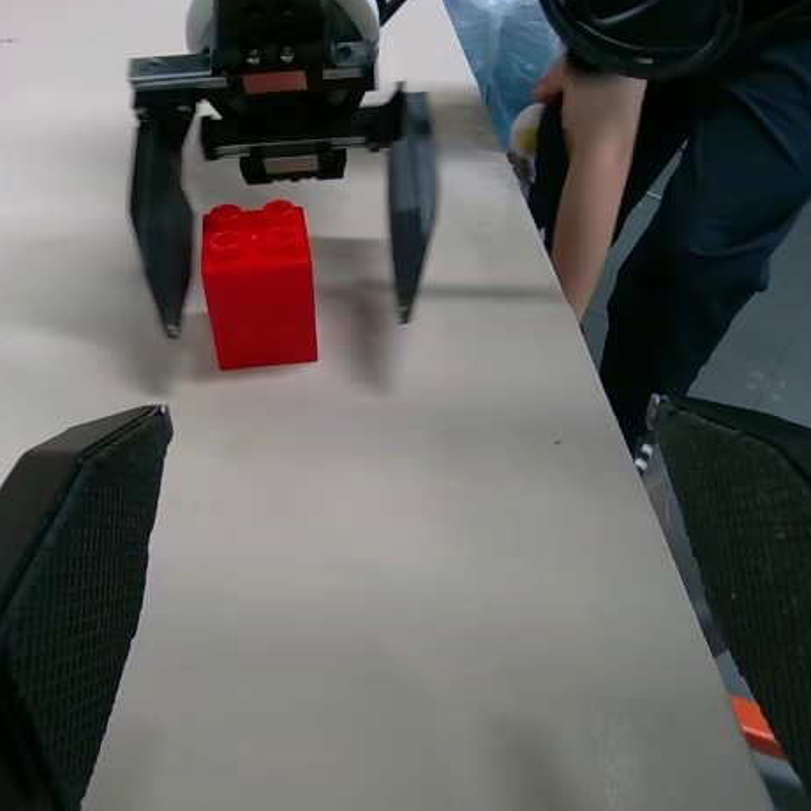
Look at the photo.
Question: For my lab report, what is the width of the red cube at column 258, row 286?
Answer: About 30 mm, judging by the image.

